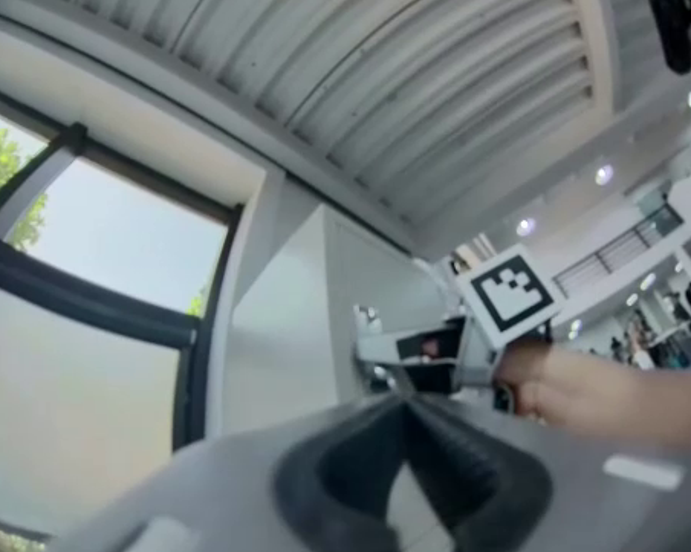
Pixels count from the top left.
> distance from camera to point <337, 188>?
1.313 metres
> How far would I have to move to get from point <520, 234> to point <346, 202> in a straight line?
6.304 metres
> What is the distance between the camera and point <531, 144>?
1.191 metres
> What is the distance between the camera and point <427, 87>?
0.996 metres
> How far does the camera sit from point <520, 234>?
5.277 metres
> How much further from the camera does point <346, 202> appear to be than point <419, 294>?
0.966 metres
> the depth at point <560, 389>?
0.115 metres
